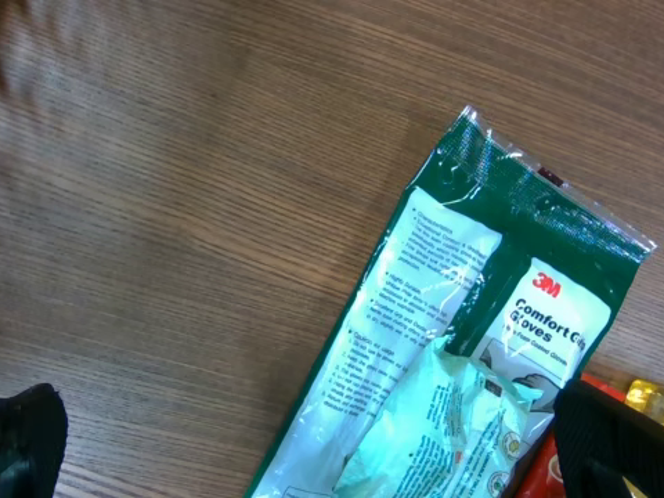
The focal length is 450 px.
Sideways move to line up with the packet at (x=495, y=237), please.
A. 9.0 cm to the right
B. 9.0 cm to the left
A
Along the gripper's axis, how far is the packet at (x=495, y=237) ahead of the jaws?
A. 7.9 cm
B. 4.6 cm
C. 13.7 cm
C
